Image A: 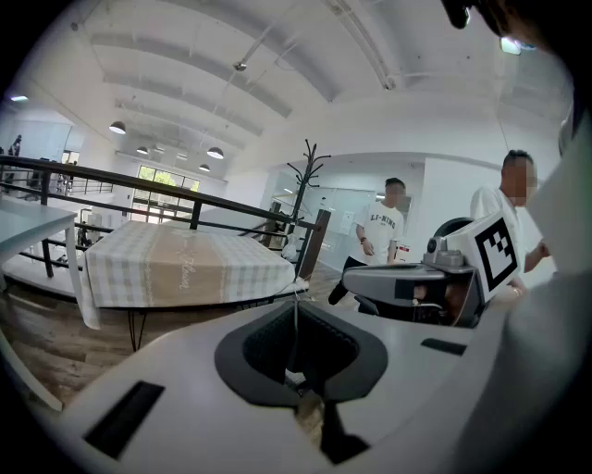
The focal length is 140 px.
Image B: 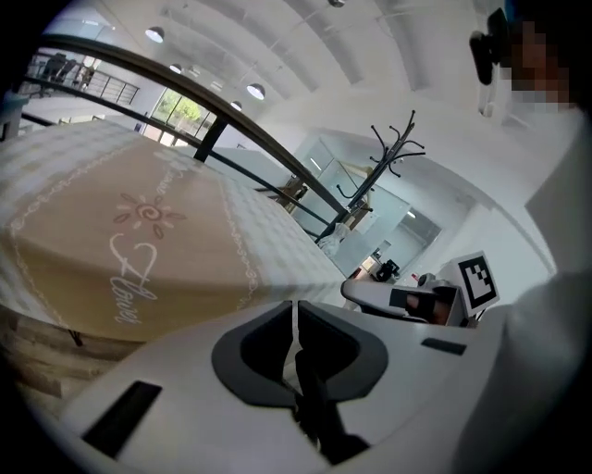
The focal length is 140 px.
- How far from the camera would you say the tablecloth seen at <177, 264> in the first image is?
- 0.43 m
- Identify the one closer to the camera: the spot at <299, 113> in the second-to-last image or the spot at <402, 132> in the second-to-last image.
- the spot at <402, 132> in the second-to-last image
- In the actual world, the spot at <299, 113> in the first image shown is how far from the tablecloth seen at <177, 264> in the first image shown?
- 3.84 m
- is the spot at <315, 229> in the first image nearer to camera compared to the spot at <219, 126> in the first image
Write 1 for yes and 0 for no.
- 1
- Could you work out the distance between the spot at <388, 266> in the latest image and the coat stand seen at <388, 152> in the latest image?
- 5.51 m
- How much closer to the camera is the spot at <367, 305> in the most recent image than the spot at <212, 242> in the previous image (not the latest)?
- 0.66 m
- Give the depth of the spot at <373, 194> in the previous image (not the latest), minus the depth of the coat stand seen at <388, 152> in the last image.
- 2.68 m
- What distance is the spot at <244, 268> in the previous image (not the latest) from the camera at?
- 0.63 m
